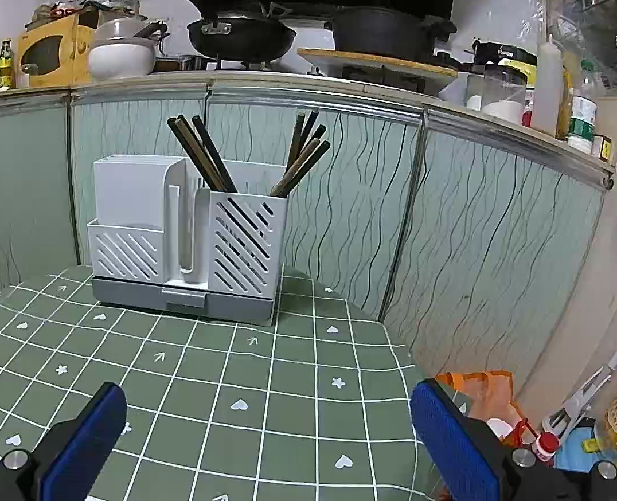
Is point [110, 386] nearer to the point the photo was taken from than point [256, 85]?
[a] No [b] Yes
Answer: b
camera to point [140, 292] distance pls
[a] 21.6 cm [b] 39.3 cm
Answer: b
What depth would a depth sensor at the camera report for point [476, 216]?
[a] 36.1 cm [b] 64.2 cm
Answer: b
Tell me how far into the scene point [389, 341] sits, measured from the camera.
[a] 43.3 cm [b] 30.0 cm
Answer: a
Camera-to-point [252, 258] range?
[a] 39.1 cm [b] 58.2 cm
Answer: a
